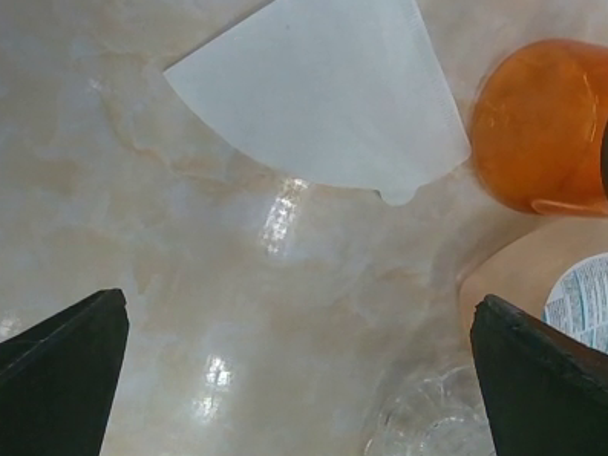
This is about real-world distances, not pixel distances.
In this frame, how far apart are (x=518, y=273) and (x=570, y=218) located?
46 millimetres

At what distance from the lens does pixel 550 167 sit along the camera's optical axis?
10.69 inches

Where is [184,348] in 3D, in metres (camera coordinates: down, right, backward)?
(0.055, -0.055, -0.275)

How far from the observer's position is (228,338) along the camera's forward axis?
282 millimetres

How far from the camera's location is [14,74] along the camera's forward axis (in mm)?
222

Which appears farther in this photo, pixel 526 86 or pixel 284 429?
pixel 284 429

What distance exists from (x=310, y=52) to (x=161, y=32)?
6.5 centimetres

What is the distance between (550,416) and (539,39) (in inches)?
10.10

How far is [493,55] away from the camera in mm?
301

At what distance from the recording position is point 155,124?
0.25 metres

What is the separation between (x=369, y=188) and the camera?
29.2 cm

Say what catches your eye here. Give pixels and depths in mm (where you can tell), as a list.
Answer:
- coffee filter (322,72): 268 mm
- orange glass (552,149)

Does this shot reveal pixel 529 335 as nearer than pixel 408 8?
Yes

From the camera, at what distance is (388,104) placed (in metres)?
0.28

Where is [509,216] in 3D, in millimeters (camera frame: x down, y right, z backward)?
(-6, 112, -328)

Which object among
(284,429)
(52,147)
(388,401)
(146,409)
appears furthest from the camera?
(388,401)

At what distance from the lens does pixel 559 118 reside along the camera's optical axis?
25.9 cm

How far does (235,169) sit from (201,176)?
0.60 inches
